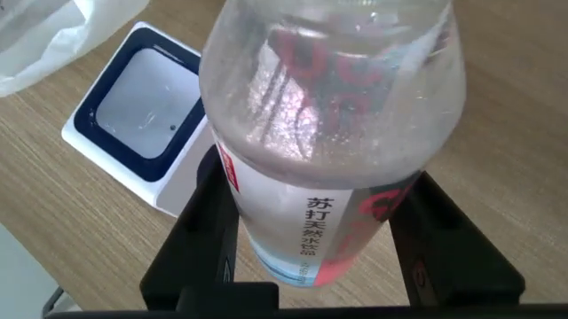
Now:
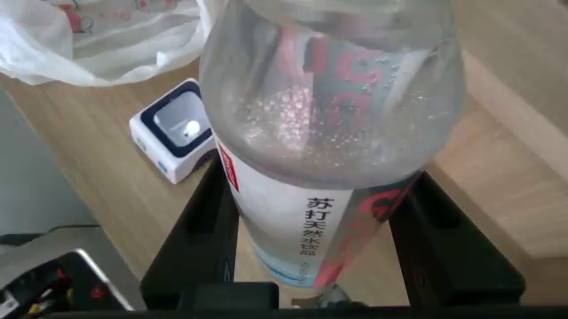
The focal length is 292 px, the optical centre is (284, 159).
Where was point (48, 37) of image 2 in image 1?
out of view
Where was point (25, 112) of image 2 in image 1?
out of view
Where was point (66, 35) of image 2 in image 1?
out of view
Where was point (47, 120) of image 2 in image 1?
out of view
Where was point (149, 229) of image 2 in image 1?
hidden
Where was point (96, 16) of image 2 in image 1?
out of view
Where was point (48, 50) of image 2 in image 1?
out of view
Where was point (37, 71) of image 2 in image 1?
out of view
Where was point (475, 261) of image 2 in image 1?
on the gripper
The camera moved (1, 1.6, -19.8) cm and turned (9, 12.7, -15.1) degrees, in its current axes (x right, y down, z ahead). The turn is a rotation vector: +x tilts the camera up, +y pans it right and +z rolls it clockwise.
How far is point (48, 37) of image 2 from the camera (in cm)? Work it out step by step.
In image 1: out of view, so can't triangulate
Depth by eye ≈ 42.0 cm
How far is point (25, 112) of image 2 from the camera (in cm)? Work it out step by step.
In image 1: out of view, so can't triangulate
Depth by eye ≈ 39.2 cm
